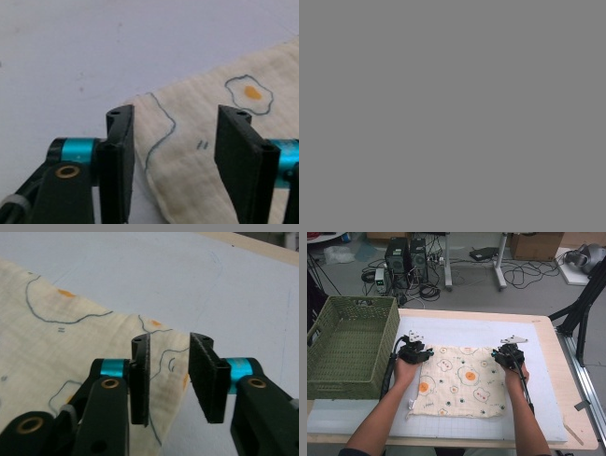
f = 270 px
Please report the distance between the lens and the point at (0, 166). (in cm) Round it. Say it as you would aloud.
Thirteen centimetres.
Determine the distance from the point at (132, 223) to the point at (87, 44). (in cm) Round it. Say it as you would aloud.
Twelve centimetres.
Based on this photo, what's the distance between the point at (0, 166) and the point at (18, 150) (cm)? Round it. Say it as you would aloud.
One centimetre.
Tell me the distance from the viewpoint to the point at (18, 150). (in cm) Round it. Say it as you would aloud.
Thirteen centimetres.
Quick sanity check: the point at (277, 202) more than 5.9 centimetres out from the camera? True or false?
True.
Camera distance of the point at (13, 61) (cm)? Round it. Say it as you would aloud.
Seventeen centimetres.
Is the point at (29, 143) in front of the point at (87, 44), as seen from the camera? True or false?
True.
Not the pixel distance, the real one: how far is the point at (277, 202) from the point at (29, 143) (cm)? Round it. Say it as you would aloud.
Twelve centimetres.
